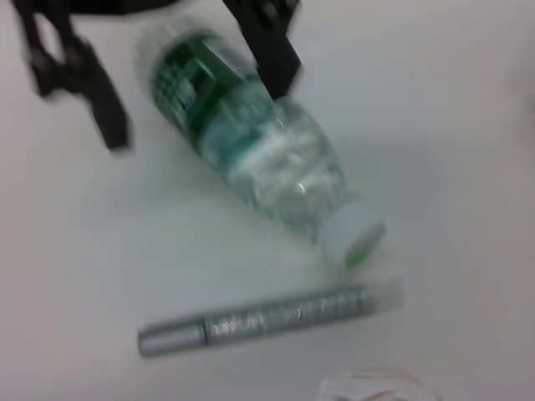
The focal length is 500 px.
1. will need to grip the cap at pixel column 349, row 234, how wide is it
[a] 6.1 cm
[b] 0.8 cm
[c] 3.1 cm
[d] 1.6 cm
[c]
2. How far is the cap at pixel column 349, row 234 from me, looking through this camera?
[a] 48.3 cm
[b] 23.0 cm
[b]
